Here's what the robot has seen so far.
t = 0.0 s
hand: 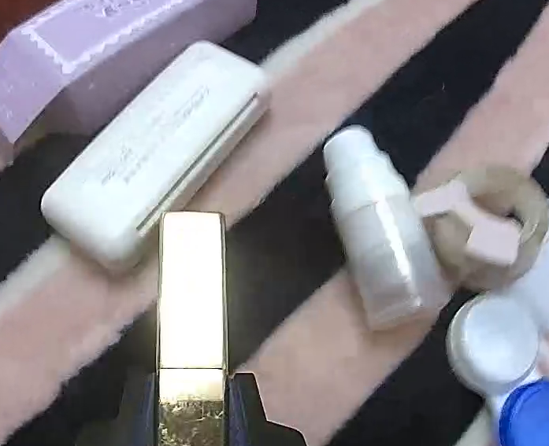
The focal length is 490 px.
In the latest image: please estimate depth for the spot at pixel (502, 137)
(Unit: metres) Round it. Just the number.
0.17

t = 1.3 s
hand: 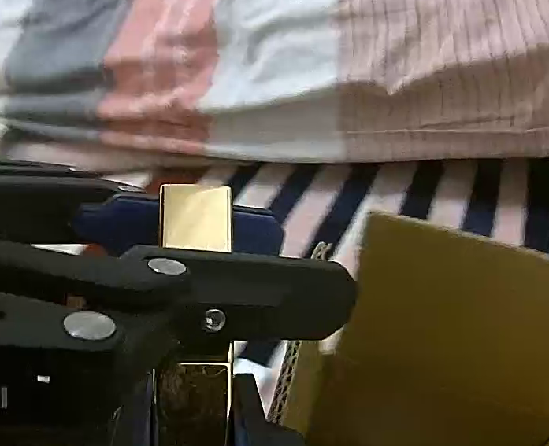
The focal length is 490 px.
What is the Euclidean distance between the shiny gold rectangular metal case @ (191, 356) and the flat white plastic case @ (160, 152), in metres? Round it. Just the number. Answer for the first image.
0.06

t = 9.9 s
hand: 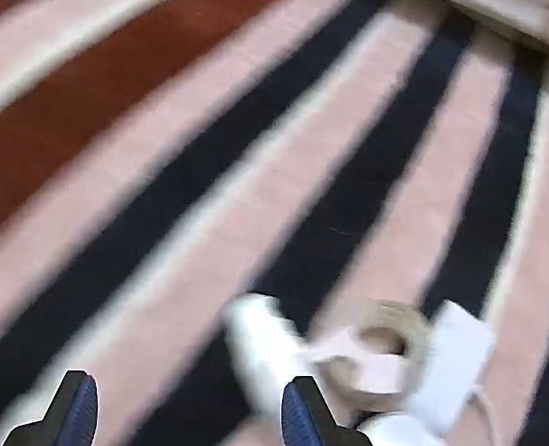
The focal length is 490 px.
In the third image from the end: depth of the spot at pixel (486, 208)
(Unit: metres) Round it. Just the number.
0.15

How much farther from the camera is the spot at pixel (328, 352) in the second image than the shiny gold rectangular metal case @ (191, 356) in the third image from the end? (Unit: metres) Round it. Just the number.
0.11

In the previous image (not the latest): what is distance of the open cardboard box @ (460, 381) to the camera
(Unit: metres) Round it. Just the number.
0.20

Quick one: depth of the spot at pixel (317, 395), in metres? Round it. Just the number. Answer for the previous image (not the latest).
0.24

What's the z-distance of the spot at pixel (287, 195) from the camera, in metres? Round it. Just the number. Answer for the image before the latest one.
0.53

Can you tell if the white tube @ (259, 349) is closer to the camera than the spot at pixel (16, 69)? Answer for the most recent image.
Yes

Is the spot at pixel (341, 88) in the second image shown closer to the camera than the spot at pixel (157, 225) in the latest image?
No

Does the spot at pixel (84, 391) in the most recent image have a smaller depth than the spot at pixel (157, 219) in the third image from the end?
Yes

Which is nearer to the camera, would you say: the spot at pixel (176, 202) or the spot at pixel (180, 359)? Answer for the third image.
spot at pixel (180, 359)

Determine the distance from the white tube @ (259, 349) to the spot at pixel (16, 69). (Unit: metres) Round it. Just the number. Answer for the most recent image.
0.22

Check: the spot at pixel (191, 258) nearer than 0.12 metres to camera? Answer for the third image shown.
No

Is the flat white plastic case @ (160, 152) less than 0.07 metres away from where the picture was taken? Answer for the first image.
No

